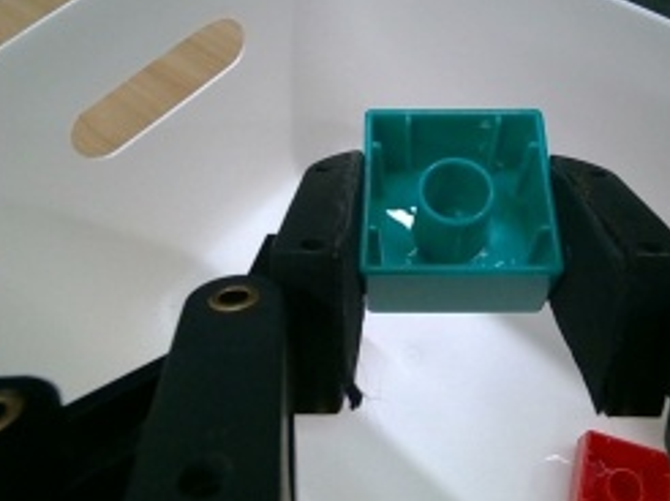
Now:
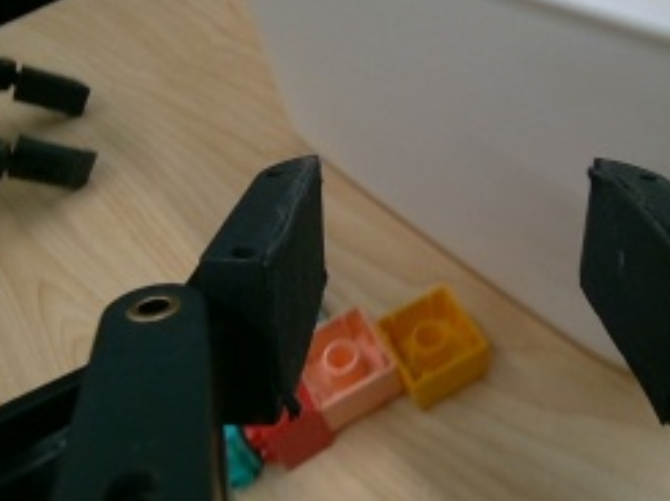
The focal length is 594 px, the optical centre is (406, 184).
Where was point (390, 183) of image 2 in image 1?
hidden
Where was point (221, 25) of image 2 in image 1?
hidden
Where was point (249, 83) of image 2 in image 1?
hidden
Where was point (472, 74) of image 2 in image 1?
out of view
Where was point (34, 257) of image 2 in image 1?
out of view
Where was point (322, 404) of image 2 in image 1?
out of view
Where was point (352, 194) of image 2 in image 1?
hidden
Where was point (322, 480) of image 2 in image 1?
out of view
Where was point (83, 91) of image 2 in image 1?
out of view
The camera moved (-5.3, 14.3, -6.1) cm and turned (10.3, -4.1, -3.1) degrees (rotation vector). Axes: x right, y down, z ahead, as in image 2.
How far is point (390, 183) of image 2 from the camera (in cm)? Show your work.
Same point in image 1: hidden, so can't triangulate
Estimated depth: about 26.2 cm
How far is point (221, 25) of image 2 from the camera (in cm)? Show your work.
Same point in image 1: hidden, so can't triangulate
Estimated depth: about 45.5 cm
